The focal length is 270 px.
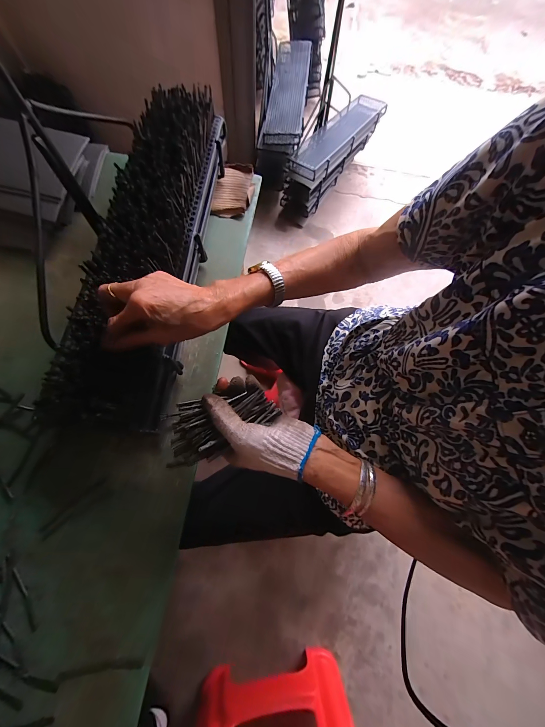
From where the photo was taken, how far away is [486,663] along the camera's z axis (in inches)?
31.97

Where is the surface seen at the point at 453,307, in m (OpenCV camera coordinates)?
(0.161, -0.049, 0.242)

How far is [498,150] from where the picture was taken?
7.59 inches

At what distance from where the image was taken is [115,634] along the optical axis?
0.331 meters

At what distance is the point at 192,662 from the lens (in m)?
0.700

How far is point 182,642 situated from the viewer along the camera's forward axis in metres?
0.714

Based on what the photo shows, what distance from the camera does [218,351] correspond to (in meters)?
0.460

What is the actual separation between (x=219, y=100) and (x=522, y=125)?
1.448m

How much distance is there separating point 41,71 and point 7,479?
1.695m

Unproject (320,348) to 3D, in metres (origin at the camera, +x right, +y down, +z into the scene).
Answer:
(0.097, -0.031, 0.553)

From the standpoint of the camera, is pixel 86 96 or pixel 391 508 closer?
pixel 391 508

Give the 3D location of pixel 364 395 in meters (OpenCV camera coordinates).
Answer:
(0.125, 0.043, 0.368)

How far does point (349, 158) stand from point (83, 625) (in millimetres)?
1783

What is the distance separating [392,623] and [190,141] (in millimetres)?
1295

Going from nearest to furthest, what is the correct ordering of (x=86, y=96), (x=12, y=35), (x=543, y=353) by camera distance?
(x=543, y=353) → (x=12, y=35) → (x=86, y=96)

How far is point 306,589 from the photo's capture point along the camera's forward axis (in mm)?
847

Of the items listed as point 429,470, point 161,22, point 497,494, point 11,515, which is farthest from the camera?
point 161,22

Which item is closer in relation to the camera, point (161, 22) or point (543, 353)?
point (543, 353)

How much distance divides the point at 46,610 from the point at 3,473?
186 mm

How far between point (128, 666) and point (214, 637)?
58.8 cm

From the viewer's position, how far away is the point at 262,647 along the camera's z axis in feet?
2.524

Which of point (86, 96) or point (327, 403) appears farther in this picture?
point (86, 96)

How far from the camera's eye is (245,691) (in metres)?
0.676
